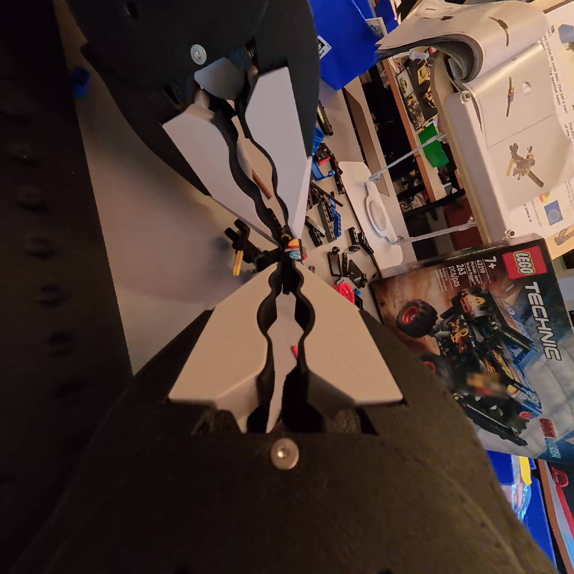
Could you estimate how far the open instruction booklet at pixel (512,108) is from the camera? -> 0.319 m
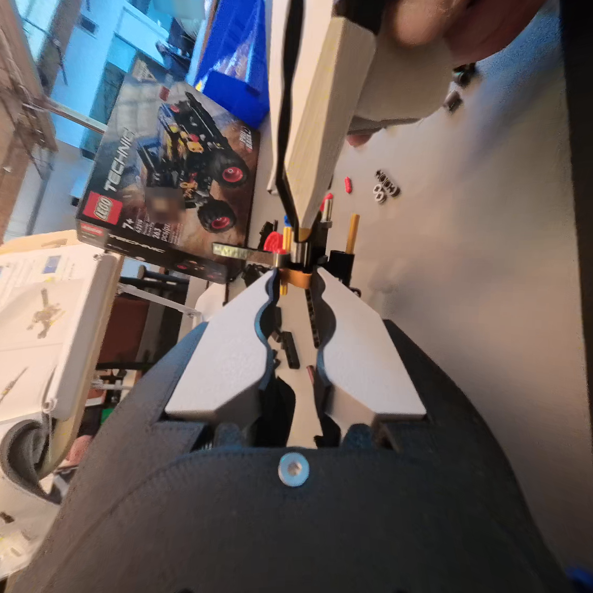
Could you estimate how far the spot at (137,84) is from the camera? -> 0.323 m
